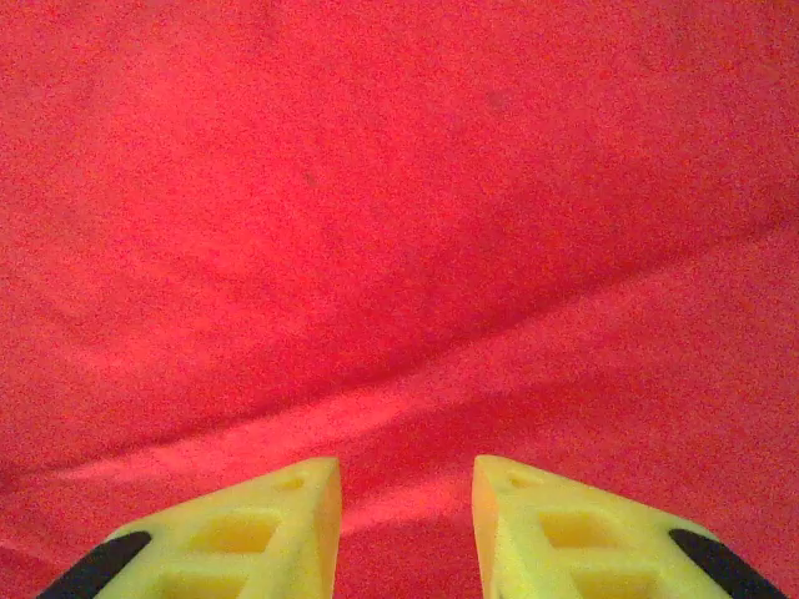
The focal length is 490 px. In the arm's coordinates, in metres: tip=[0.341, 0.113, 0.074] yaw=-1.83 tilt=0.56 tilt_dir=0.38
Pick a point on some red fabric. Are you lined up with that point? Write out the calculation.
Red fabric: at (403, 240)
Where the gripper would land: (470, 411)
Gap right in the image ≈ -0.021 m
Gap up in the image ≈ 0.051 m
Image right, in the arm's axes = (cos(yaw), sin(yaw)) = (cos(-1.83), sin(-1.83)) = (-0.256, -0.967)
Image up, in the arm's axes = (-sin(yaw), cos(yaw)) = (0.967, -0.256)
Move = gap right · image right + gap up · image up = -0.021 · (-0.256, -0.967) + 0.051 · (0.967, -0.256) = (0.055, 0.007) m
Target = tip + move = (0.341, 0.113) + (0.055, 0.007) = (0.396, 0.120) m
Distance to move = √(0.055² + 0.007²) = 0.055 m
Lined up (within 0.02 m)? 0.055 ≥ 0.02, so no
